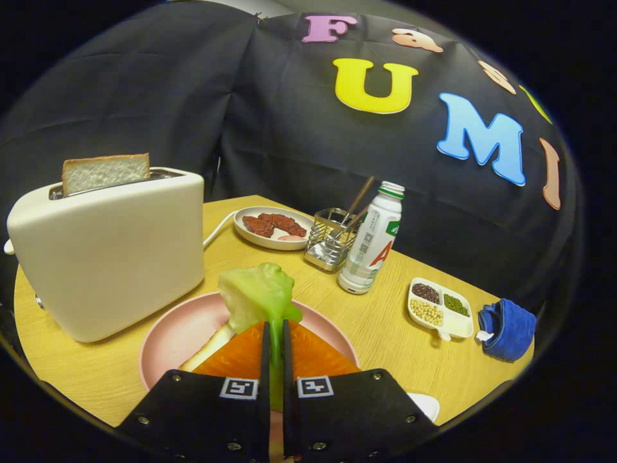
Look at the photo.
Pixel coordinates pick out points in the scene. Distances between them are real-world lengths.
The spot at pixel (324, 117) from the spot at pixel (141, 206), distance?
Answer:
67.3 cm
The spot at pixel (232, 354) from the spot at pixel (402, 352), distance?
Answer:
24.2 cm
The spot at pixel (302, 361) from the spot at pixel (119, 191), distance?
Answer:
19.1 cm
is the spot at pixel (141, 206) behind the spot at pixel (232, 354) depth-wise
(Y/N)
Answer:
Y
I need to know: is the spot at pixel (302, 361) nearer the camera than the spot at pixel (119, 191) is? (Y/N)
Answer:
Y
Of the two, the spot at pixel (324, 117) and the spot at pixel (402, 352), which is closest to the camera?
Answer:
the spot at pixel (402, 352)
